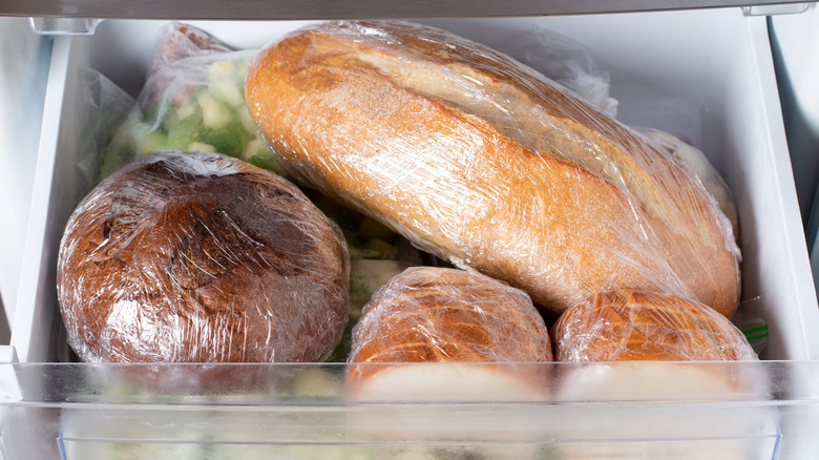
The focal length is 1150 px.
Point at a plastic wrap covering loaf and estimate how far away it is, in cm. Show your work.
Position in the image: (488, 164)
Edges: (253, 63), (736, 273)
Size in pixels = sqrt((736 - 253)**2 + (273 - 63)**2) = 527 px
Physical size ~ 28.1 cm
Distance from the camera = focal length * physical size / size in pixels = 1150 * 28.1 / 527 = 61.3 cm
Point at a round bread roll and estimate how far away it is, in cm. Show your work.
Position in the image: (202, 267)
Edges: (59, 258), (347, 275)
Size in pixels = sqrt((347 - 59)**2 + (275 - 258)**2) = 289 px
Physical size ~ 14.5 cm
Distance from the camera = focal length * physical size / size in pixels = 1150 * 14.5 / 289 = 57.7 cm
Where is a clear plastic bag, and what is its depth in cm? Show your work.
Position in the image: (190, 105)
Edges: (100, 160), (253, 50)
Size in pixels = sqrt((253 - 100)**2 + (160 - 50)**2) = 188 px
Physical size ~ 11.6 cm
Distance from the camera = focal length * physical size / size in pixels = 1150 * 11.6 / 188 = 71.0 cm
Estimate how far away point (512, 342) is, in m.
0.562
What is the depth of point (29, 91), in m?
0.652
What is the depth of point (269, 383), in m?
0.537
